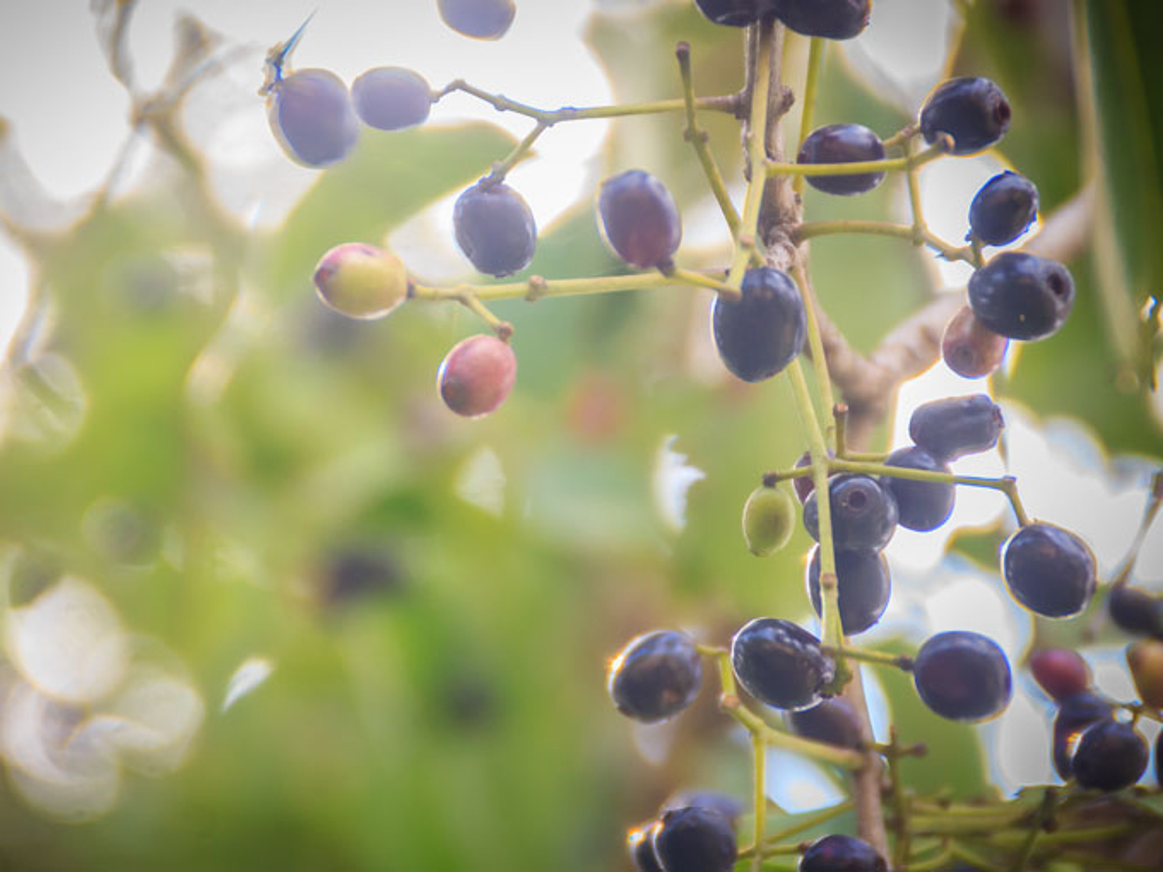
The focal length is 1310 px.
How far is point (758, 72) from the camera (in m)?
0.168
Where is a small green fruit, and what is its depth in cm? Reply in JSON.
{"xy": [361, 281], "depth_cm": 17.4}
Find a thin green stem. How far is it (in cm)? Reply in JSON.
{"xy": [702, 142], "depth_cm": 16.9}
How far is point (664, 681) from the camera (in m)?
0.173
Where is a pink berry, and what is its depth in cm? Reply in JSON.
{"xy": [478, 375], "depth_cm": 18.5}
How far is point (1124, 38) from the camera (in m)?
0.195
